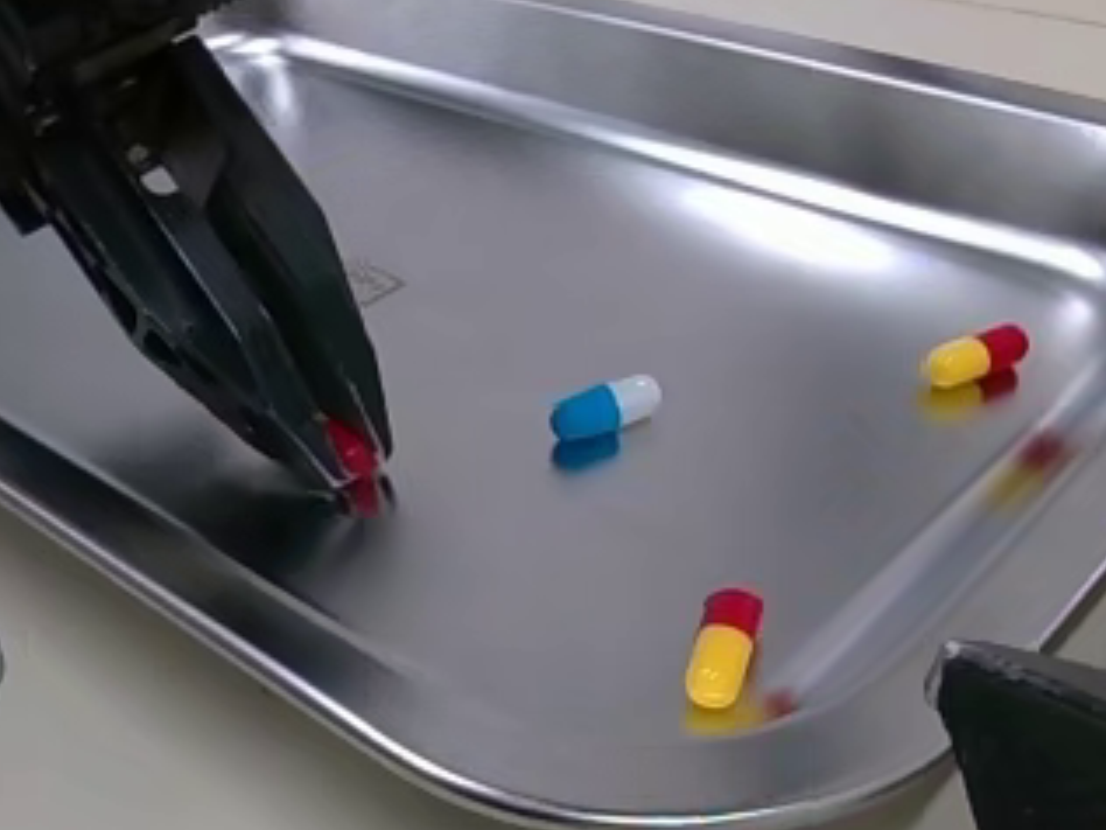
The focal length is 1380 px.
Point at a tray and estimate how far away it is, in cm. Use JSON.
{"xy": [579, 190], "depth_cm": 30.8}
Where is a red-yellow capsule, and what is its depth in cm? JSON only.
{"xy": [960, 362], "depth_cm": 22.9}
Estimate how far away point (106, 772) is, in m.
0.187
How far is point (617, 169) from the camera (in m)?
0.314
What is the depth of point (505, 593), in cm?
20.5
